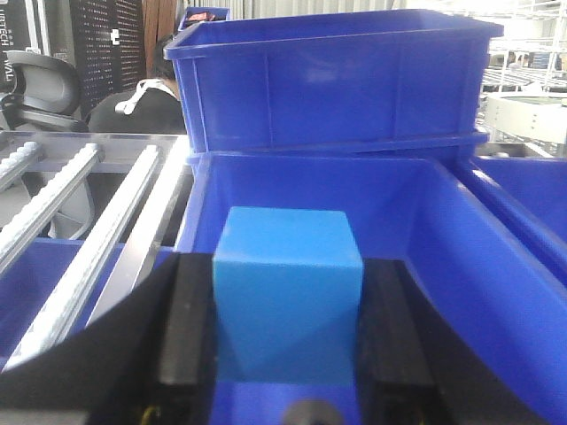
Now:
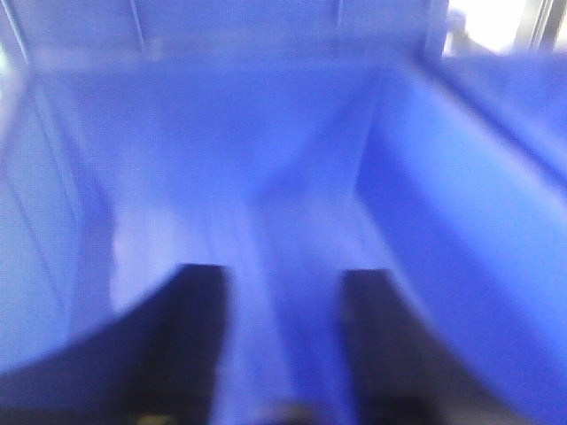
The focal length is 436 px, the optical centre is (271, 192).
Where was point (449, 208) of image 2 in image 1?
[462, 256]
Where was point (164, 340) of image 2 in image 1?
on the gripper
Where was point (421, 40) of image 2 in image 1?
[455, 148]
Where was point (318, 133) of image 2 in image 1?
[380, 206]
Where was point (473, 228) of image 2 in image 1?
[474, 268]
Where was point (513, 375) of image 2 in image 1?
[495, 363]
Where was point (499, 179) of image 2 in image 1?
[485, 233]
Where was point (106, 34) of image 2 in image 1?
[252, 138]
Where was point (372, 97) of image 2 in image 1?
[418, 184]
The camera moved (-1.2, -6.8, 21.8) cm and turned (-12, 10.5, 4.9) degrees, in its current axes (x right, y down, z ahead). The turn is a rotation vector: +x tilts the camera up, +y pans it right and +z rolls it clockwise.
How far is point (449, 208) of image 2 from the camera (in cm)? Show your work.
In image 1: (462, 256)
Lens distortion: small
Corrected for the turn = (462, 256) rotated by (12, -10.5, -4.9) degrees = (373, 151)
Shift in x = 373 − 449 = -76 px
Pixels from centre = 373 − 271 = 102 px
Depth = (focal length × move right − pixels from centre × move ahead) ÷ shift = (436 × (-1.2) − 102 × 21.8) ÷ (-76) = (-523.2 − 2223.6) ÷ (-76) = -2746.8 ÷ (-76) = 36.1 cm
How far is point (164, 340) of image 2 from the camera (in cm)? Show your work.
In image 1: it moves with the camera, so can't triangulate
Depth by eye ≈ 7.8 cm
